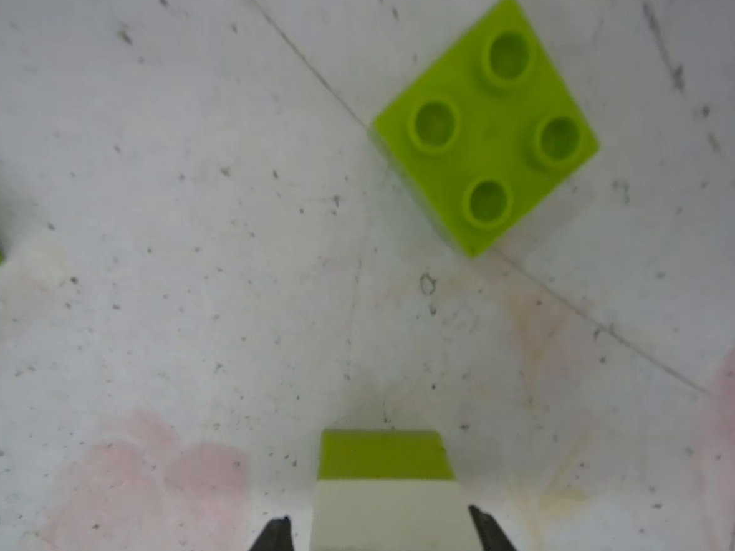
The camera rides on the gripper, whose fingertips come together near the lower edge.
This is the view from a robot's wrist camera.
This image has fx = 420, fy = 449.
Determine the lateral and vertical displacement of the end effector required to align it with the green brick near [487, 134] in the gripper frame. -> Move 0.02 meters to the right and 0.08 meters up.
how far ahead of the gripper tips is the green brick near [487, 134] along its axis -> Roughly 0.02 meters ahead of the tips.
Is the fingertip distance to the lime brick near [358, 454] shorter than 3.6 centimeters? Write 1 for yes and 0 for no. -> 1
